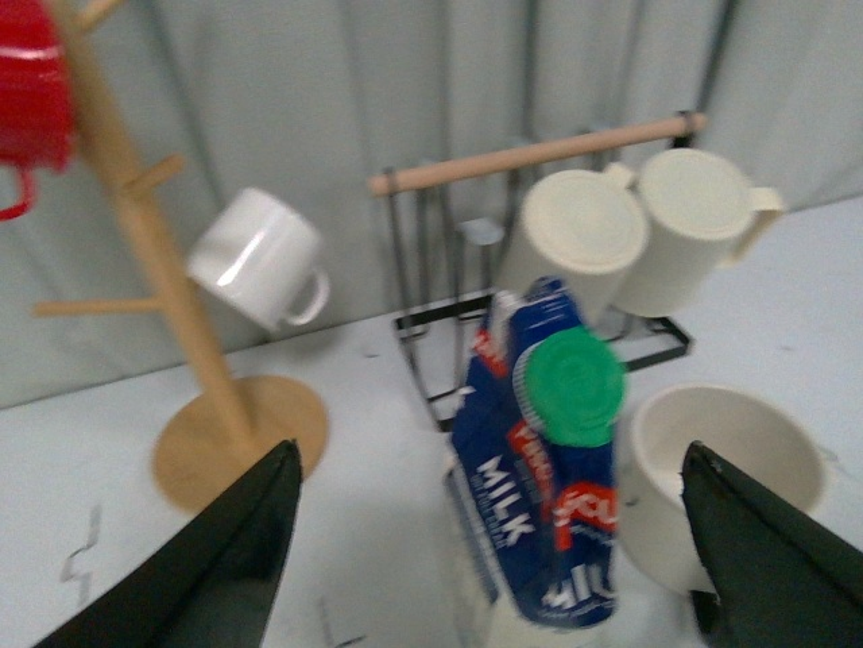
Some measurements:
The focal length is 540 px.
The arm must reach the green cap at (573, 374), starting from the wooden mug tree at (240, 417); which direction across the image is that, right or left? Right
Which side edge, right or left, would the green cap at (573, 374) leave the frame through if it took the longest horizontal path out? Left
If the two vertical halves of the frame changed places, would the cup be found to the left of the centre line? No
At a constant speed, which of the cup or the green cap at (573, 374) would the camera reach sooner if heading straight for it? The green cap
If this photo were converted to a disparity image with closer points shown lighter, which would be darker, the wooden mug tree or the green cap at (573, 374)? The wooden mug tree
